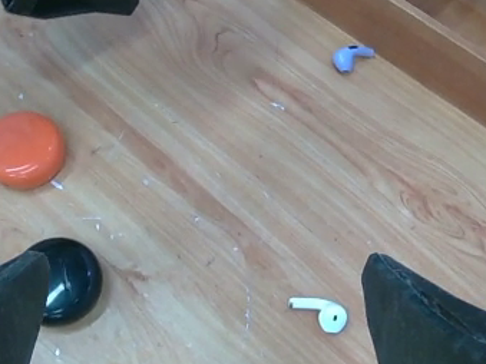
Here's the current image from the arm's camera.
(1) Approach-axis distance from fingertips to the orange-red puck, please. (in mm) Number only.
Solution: 152
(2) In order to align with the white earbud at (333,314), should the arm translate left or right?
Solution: right
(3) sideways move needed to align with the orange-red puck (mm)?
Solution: left: 114
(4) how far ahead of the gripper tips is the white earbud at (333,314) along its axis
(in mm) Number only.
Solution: 71
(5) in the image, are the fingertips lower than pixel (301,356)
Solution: no
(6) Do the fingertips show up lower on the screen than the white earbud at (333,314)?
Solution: no
